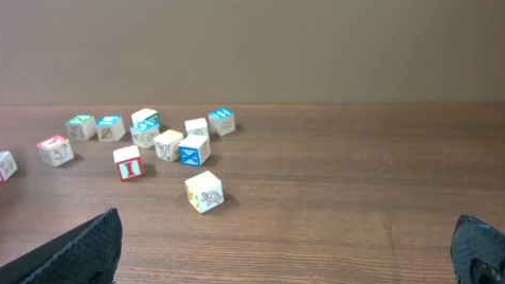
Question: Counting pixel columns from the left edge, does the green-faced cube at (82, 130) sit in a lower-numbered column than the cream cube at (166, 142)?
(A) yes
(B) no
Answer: A

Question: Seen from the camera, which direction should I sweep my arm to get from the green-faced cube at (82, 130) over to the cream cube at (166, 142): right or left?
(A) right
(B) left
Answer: A

